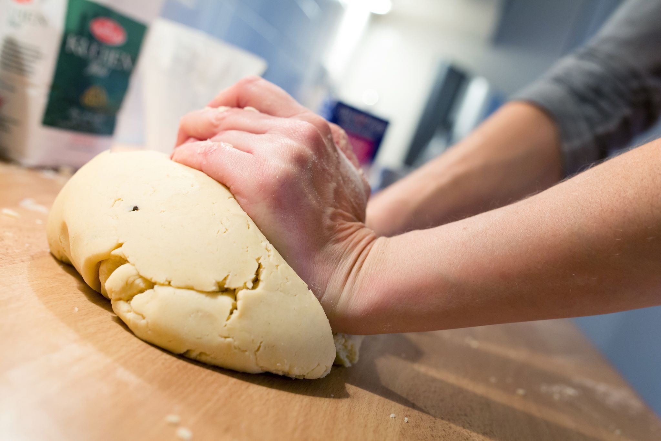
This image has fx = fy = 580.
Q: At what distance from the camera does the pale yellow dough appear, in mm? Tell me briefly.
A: 356 mm or so.
